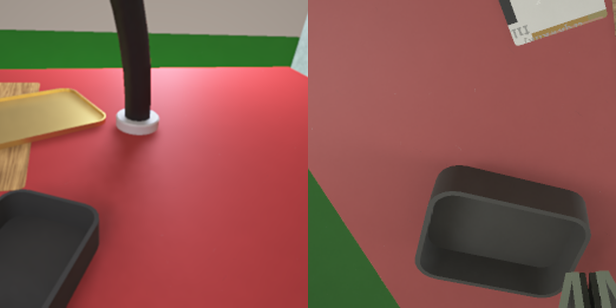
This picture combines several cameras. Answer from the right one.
Say which is nearer to the lens: the tray located at (502,232) or the card located at (553,0).
[A] the card
[B] the tray
A
For the surface at (558,32) and the surface at (344,235), which is farther from the camera?
[A] the surface at (558,32)
[B] the surface at (344,235)
B
The surface at (480,58) is how far from the camera?
[A] 0.363 m
[B] 0.745 m
[C] 0.177 m
A
Distance of the surface at (587,240) from the lens?
[A] 0.418 m
[B] 0.240 m
[C] 0.079 m
[D] 0.138 m
A
Please estimate how far the tray located at (502,232) lies from the card located at (553,0).
[A] 0.567 m
[B] 0.276 m
B
What's the range from the camera to the surface at (610,80)?
[A] 0.355 m
[B] 0.166 m
A
